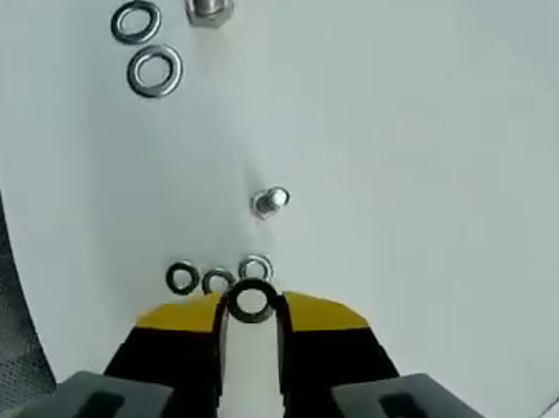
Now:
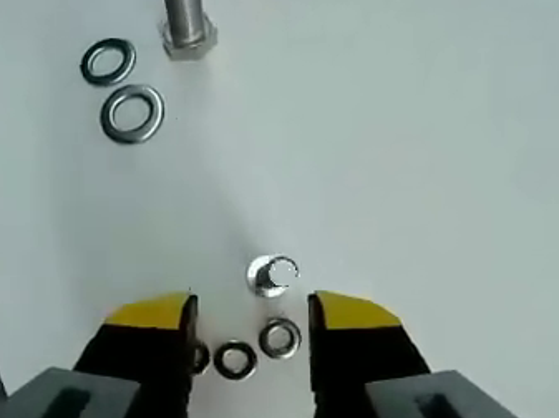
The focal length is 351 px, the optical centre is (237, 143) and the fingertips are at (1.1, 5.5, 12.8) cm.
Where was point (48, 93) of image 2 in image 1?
[79, 45]
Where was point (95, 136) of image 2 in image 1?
[120, 89]
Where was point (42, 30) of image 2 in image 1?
out of view
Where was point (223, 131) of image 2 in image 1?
[232, 95]
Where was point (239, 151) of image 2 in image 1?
[245, 114]
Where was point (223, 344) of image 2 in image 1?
[210, 270]
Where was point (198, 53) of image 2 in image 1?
[216, 23]
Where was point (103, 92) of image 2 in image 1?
[130, 49]
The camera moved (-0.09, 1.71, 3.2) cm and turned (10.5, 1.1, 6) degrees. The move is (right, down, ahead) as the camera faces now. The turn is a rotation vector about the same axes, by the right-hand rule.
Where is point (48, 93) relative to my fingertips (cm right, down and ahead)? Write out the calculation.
Same point in image 1: (79, 45)
Lens distortion: too large to triangulate
Depth ≈ 19.8 cm
Right of the camera ≈ -11.9 cm
Down from the camera ≈ -3.1 cm
Offset = (right, down, depth) - fingertips = (-11.9, -3.1, 19.8) - (1.1, 5.5, 12.8) = (-13.0, -8.6, 7.0) cm
Would the fingertips close on that exact spot? no
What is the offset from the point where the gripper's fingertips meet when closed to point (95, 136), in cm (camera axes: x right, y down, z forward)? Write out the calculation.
Same point in image 1: (120, 89)
Lens distortion: too large to triangulate
Depth ≈ 18.6 cm
Right of the camera ≈ -8.0 cm
Down from the camera ≈ -0.4 cm
Offset = (right, down, depth) - fingertips = (-8.0, -0.4, 18.6) - (1.1, 5.5, 12.8) = (-9.1, -5.9, 5.8) cm
Would the fingertips close on that exact spot? no
